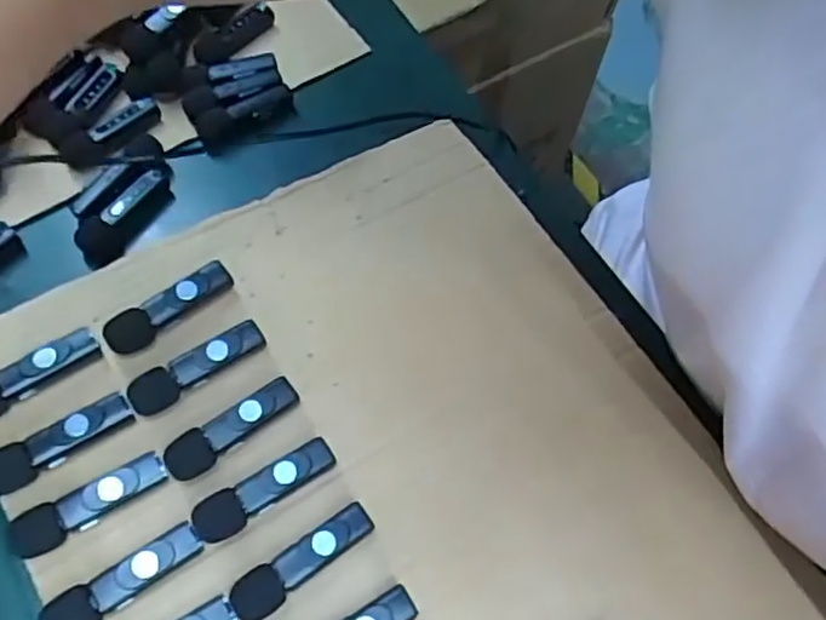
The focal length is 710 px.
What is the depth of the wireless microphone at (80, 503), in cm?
30.4
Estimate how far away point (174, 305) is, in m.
0.34
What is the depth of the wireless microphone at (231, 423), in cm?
32.6
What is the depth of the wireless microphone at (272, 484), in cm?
31.6
